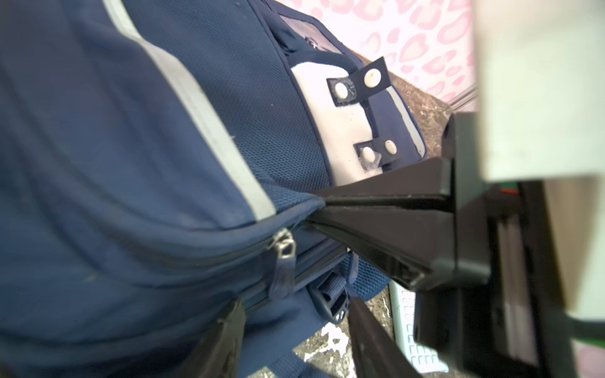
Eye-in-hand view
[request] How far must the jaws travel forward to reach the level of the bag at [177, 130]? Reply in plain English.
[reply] The approach-axis offset between the TCP and the bag at [177, 130] is 14 millimeters.
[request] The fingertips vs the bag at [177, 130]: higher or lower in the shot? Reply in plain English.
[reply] In the shot, the fingertips appear lower than the bag at [177, 130].
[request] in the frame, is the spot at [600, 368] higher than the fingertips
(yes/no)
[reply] No.
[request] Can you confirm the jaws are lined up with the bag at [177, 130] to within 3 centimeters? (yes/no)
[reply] No
